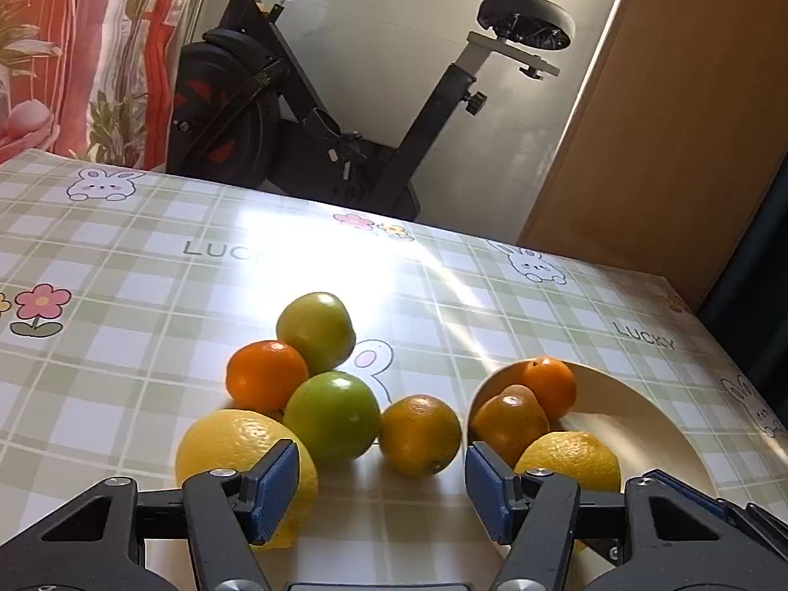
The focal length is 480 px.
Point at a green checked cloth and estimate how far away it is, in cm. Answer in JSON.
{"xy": [68, 391], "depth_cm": 21.9}
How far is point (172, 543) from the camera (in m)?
0.178
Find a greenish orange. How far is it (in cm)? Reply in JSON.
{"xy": [420, 434], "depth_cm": 22.5}
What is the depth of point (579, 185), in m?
0.622
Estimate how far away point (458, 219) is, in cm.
142.5
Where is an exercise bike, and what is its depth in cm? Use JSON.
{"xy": [299, 83], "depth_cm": 99.1}
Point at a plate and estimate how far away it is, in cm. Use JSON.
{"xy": [646, 436], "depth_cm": 30.5}
